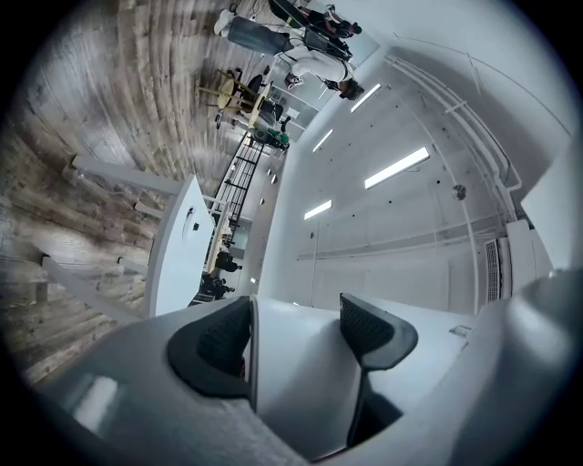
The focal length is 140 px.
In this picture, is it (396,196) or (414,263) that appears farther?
(396,196)

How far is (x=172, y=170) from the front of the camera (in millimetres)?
1165

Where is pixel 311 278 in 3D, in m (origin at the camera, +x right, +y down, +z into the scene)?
(0.550, 1.412, 3.841)

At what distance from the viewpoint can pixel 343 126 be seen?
15.092ft

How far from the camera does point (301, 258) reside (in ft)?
15.471

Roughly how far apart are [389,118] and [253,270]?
8.378 meters

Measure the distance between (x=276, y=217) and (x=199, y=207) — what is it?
435.0 cm

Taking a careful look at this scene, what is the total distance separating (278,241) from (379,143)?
433.6 centimetres

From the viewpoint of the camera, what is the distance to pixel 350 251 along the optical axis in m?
2.863

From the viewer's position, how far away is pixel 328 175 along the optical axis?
198.61 inches

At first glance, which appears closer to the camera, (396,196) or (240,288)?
(396,196)

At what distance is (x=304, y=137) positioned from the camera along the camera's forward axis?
555.7 cm

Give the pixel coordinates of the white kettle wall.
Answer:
[296, 365]

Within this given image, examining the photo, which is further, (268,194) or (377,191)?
(268,194)

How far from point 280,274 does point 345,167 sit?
13.780 feet

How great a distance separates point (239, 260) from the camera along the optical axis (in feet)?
24.290

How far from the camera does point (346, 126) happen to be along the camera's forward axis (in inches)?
180.17

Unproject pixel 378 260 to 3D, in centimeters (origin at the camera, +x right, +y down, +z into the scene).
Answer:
(156.1, 55.5, 224.9)
